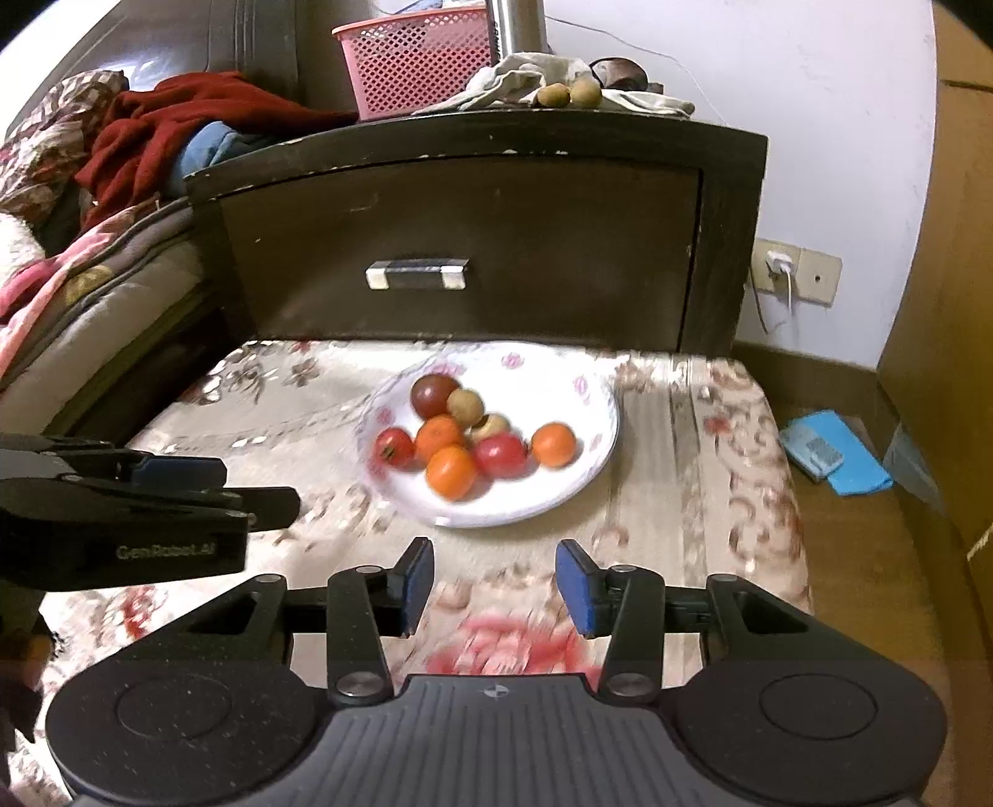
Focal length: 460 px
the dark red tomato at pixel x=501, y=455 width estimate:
0.03 metres
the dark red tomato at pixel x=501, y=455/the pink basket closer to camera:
the dark red tomato
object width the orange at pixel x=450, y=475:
0.03 metres
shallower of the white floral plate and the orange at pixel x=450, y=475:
the orange
